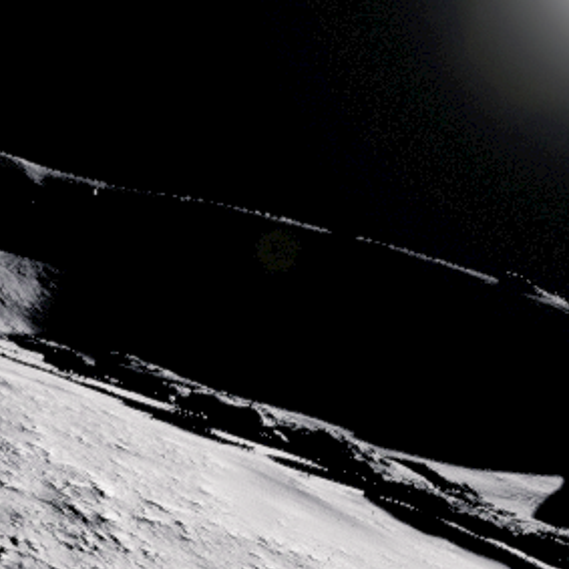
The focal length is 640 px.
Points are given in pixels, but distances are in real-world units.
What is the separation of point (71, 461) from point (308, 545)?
127 cm

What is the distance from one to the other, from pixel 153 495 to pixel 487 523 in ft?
10.6

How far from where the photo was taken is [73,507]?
2500 millimetres

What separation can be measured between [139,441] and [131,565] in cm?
196

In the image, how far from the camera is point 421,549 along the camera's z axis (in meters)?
4.17

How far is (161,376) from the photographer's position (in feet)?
26.1

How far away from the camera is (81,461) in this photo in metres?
3.14

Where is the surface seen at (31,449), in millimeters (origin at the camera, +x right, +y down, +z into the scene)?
(-1283, 843, 3018)

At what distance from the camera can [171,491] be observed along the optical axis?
3215 millimetres

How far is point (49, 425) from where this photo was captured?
11.7 ft

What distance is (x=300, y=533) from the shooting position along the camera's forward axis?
3344 millimetres

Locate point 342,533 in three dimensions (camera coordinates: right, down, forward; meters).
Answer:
(0.31, 1.46, 3.73)

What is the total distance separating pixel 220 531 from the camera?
2900 mm

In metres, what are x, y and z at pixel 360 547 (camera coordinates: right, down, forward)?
(0.40, 1.47, 3.55)

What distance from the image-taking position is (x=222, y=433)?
7.78m

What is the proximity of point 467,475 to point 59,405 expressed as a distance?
182ft

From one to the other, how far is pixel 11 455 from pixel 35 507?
1.87 ft

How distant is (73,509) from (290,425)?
708 cm
